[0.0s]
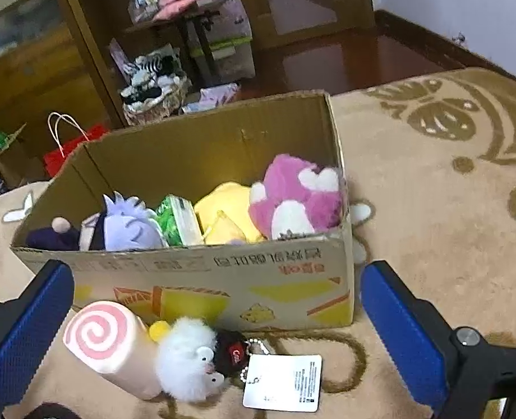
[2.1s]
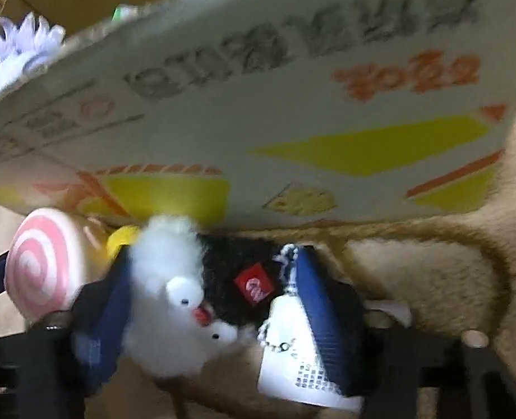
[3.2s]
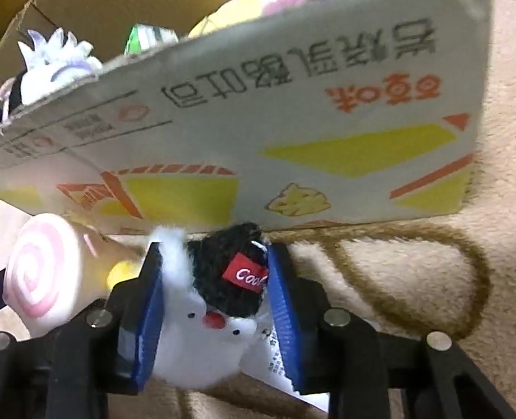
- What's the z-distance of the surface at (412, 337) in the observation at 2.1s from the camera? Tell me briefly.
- About 7.5 centimetres.
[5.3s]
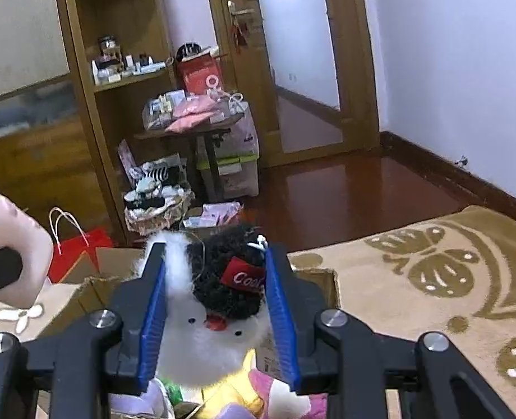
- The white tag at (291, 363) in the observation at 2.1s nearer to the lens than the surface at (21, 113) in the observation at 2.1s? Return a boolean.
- false
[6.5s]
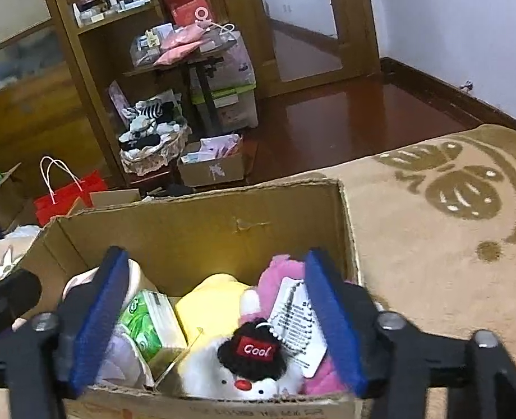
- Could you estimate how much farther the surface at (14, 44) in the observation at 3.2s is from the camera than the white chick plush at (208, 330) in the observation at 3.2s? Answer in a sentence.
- The gap is 6.3 centimetres.
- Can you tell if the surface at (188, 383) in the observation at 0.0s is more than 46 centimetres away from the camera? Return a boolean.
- false
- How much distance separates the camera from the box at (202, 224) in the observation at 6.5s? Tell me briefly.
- 25.7 centimetres or so.
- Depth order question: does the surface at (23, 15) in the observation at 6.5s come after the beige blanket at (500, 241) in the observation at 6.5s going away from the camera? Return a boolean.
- true
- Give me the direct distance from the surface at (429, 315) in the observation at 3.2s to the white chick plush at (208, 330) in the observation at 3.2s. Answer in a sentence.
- They're about 8.1 centimetres apart.
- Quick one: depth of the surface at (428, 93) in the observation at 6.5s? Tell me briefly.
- Around 159.6 centimetres.
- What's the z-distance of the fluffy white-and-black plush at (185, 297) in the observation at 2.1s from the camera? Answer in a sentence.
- That's 10.5 centimetres.
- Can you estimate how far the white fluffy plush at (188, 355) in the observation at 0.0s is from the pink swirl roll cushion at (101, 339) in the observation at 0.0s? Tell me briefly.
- About 6.1 centimetres, straight-line.
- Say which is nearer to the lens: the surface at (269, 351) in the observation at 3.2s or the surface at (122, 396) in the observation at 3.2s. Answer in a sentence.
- The surface at (269, 351) in the observation at 3.2s sits closer.
